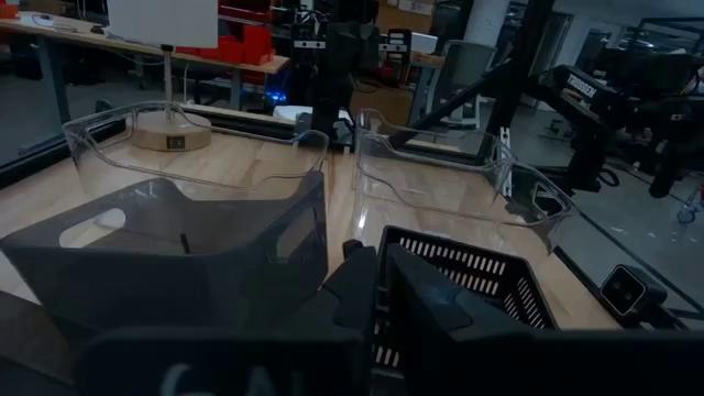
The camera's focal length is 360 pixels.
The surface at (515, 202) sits 636 millimetres from the camera.
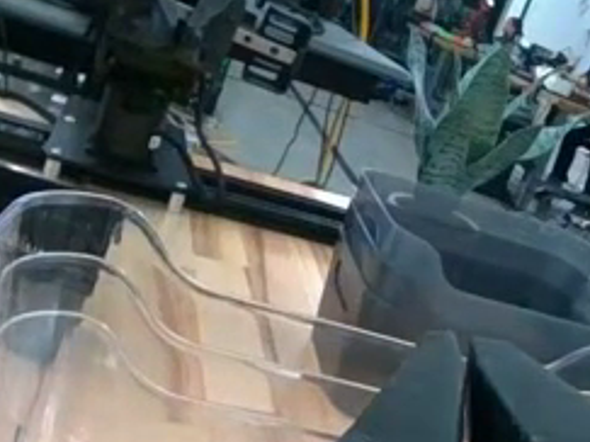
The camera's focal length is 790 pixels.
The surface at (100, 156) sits 725 millimetres from the camera.
